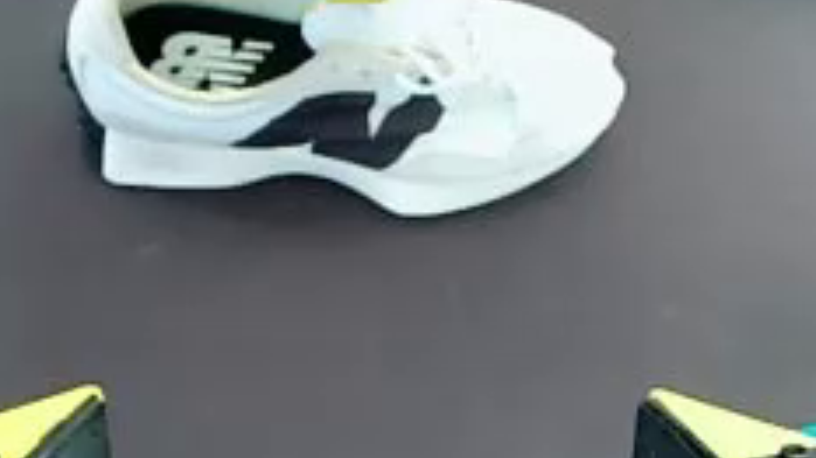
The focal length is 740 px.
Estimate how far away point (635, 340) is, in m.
0.379
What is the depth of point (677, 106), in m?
0.453
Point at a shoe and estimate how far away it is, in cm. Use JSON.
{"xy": [446, 96], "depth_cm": 34.7}
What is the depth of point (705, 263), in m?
0.405
